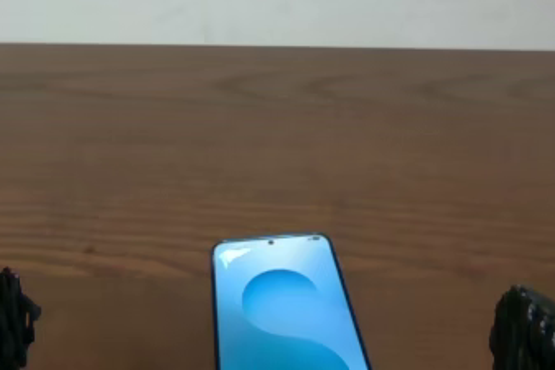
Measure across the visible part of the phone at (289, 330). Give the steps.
Real span ≈ 7.3 cm
Endpoints: (216, 334), (356, 327)
Span in the image = √((356 - 216)² + (334 - 327)²) = 140 px
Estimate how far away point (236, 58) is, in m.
0.592
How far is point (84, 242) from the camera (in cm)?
34.3
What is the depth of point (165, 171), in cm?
40.9
